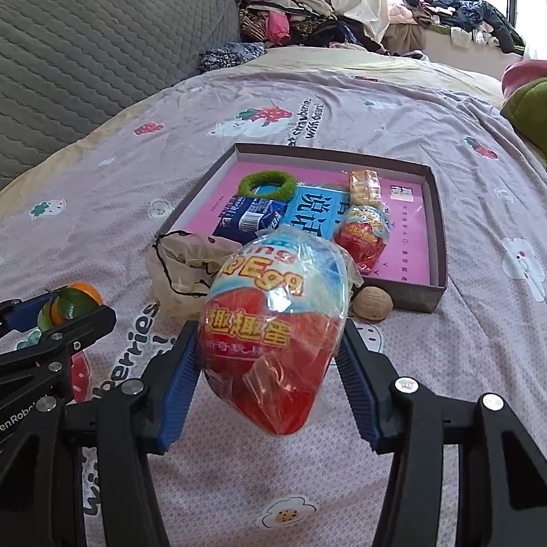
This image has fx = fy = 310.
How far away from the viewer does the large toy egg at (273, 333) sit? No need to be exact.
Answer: 3 inches
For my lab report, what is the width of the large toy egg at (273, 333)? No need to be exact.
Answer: 2 inches
